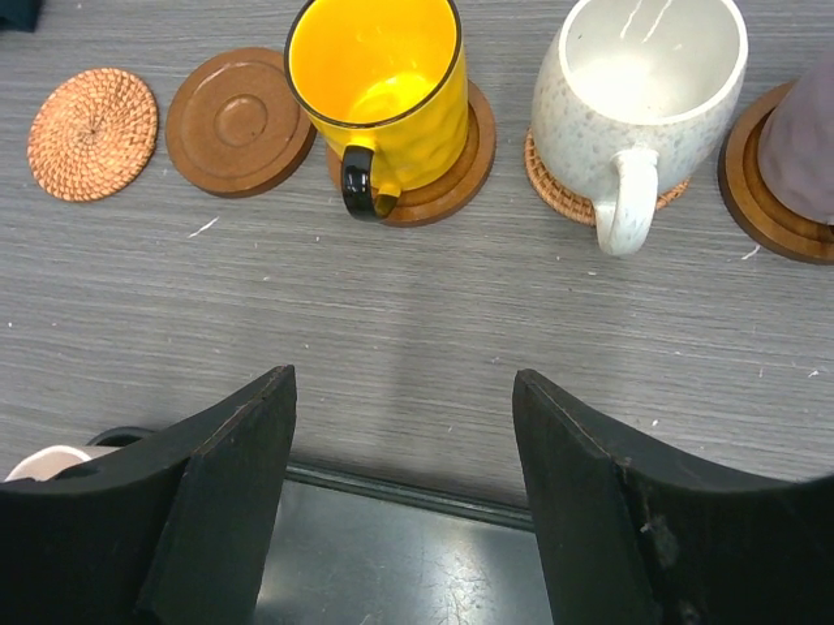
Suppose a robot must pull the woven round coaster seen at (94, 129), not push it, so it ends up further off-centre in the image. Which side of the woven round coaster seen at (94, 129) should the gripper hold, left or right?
left
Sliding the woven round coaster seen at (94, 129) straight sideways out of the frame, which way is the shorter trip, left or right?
left
